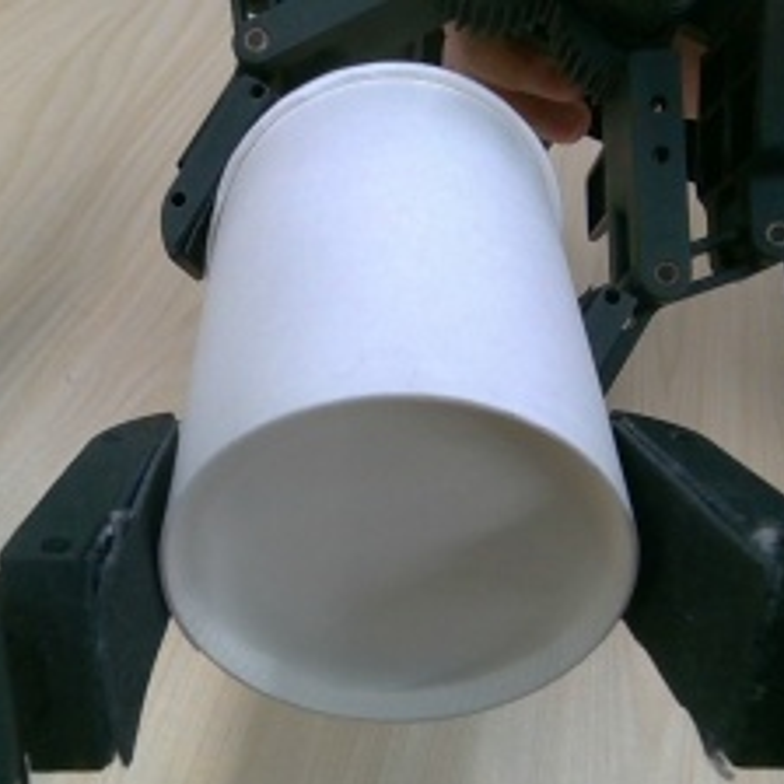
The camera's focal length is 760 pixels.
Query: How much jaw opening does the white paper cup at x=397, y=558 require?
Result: 47 mm.
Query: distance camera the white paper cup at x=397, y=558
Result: 84 mm.
